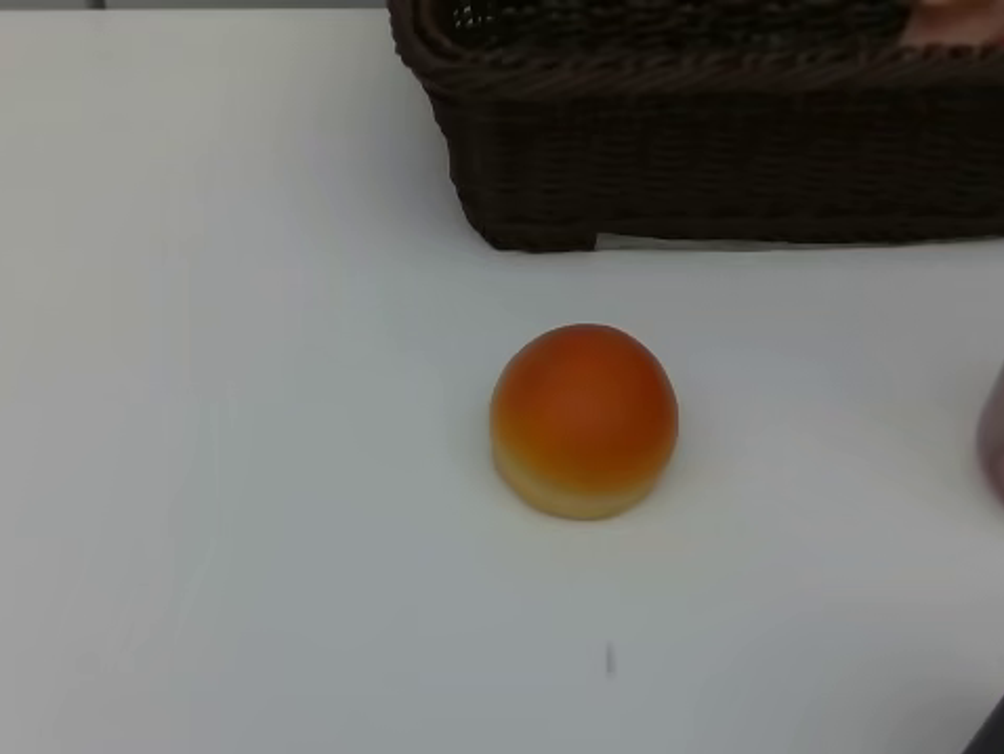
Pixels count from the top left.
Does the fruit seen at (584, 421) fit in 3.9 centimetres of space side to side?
Nope

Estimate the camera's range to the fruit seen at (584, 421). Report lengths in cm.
Around 42.4 centimetres.

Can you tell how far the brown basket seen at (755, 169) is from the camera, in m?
0.483 metres from the camera.

